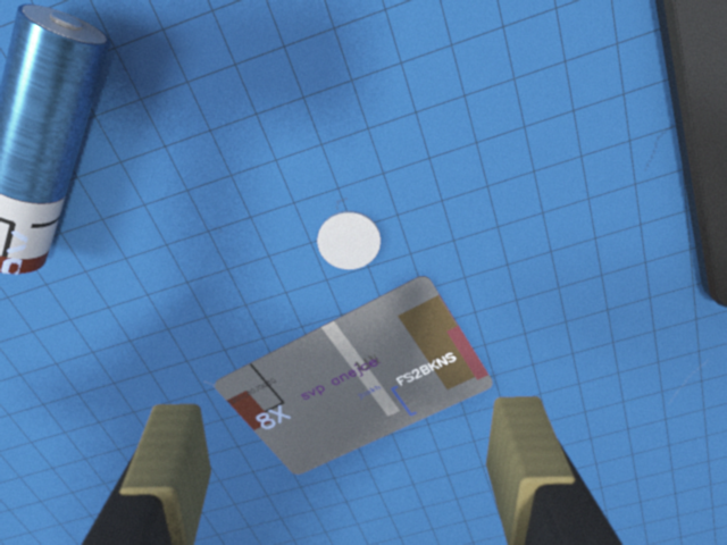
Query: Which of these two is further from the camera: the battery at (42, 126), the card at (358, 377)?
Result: the card
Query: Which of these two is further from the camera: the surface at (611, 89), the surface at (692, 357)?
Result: the surface at (692, 357)
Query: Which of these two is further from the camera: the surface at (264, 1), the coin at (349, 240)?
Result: the coin at (349, 240)
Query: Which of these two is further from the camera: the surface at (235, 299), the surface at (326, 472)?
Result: the surface at (326, 472)
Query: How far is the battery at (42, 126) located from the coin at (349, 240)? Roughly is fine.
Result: 88 millimetres
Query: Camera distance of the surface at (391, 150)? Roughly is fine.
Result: 179 millimetres
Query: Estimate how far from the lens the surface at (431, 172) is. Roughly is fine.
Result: 183 millimetres
